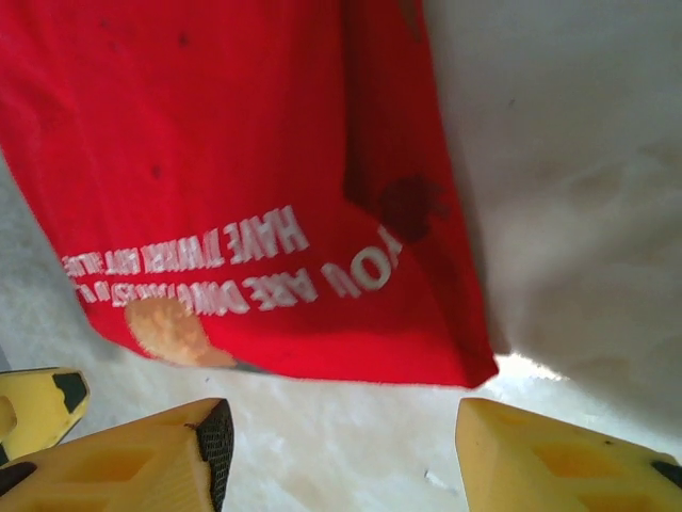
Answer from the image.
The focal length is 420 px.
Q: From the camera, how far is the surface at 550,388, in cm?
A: Its depth is about 9.9 cm.
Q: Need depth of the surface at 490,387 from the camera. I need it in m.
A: The camera is 0.110 m from the surface at 490,387.
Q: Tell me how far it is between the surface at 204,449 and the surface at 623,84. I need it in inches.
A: Just about 3.9 in.
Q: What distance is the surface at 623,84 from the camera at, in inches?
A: The surface at 623,84 sits about 2.9 in away.
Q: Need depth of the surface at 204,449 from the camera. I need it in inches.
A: Looks like 3.0 in.
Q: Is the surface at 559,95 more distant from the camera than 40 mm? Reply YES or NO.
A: YES
